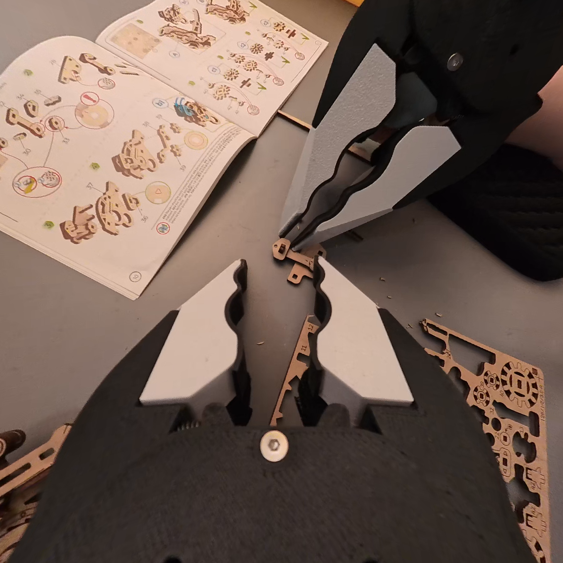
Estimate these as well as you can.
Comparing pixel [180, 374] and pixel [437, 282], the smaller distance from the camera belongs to pixel [180, 374].
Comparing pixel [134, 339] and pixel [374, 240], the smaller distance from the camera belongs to pixel [134, 339].
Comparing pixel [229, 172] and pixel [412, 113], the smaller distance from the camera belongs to pixel [412, 113].
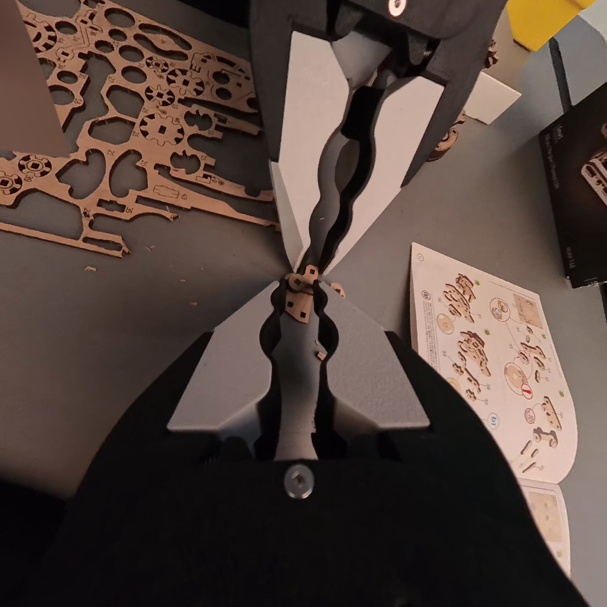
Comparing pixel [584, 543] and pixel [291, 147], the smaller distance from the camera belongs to pixel [291, 147].
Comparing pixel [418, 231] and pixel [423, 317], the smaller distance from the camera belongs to pixel [423, 317].
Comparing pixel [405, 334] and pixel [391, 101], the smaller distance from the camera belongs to pixel [391, 101].
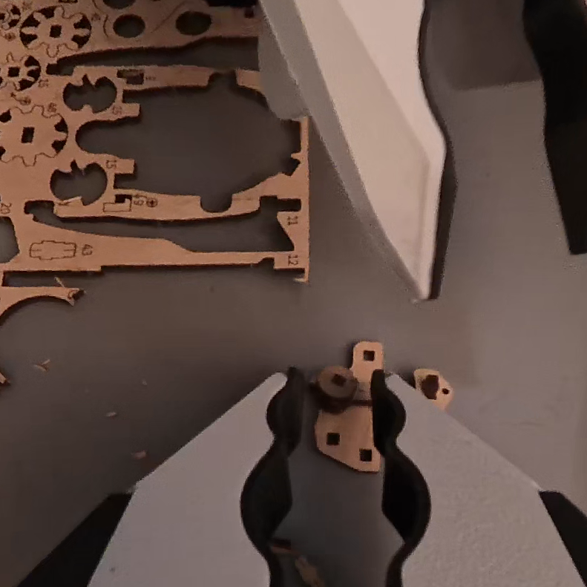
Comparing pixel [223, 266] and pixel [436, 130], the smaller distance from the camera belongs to pixel [436, 130].
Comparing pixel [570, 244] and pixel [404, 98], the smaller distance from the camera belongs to pixel [404, 98].
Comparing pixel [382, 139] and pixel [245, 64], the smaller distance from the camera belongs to pixel [382, 139].
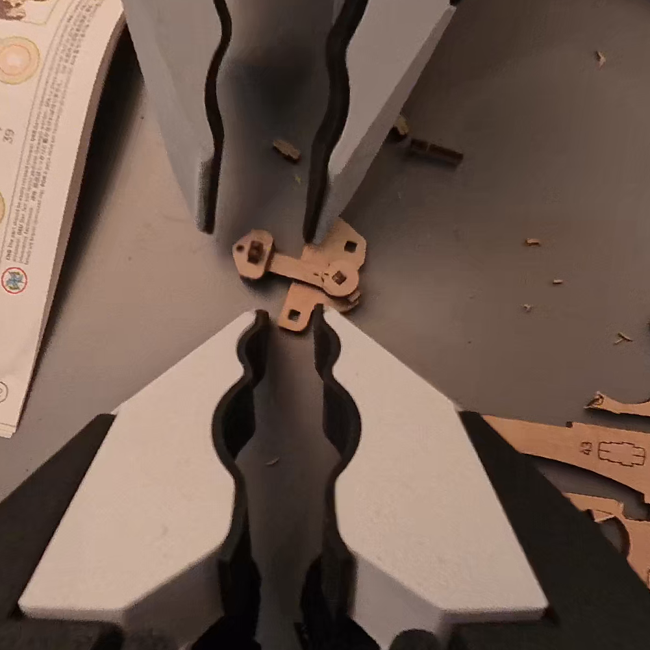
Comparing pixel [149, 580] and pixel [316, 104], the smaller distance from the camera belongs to pixel [149, 580].
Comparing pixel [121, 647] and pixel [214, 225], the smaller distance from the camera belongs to pixel [121, 647].
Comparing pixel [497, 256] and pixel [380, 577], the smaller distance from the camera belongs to pixel [380, 577].
